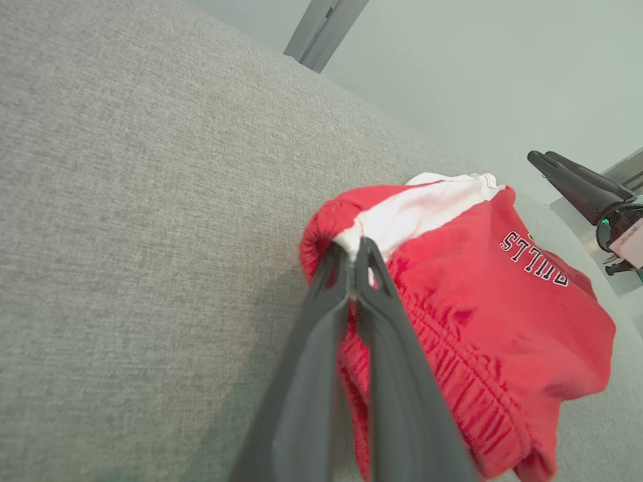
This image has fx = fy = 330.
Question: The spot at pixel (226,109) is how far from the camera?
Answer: 18.3 cm

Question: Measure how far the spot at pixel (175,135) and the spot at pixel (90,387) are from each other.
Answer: 10.8 cm

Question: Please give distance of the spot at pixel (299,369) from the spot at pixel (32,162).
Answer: 12.0 cm

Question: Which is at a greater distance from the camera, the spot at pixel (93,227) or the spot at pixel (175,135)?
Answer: the spot at pixel (175,135)

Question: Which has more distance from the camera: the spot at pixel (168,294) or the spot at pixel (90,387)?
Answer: the spot at pixel (168,294)

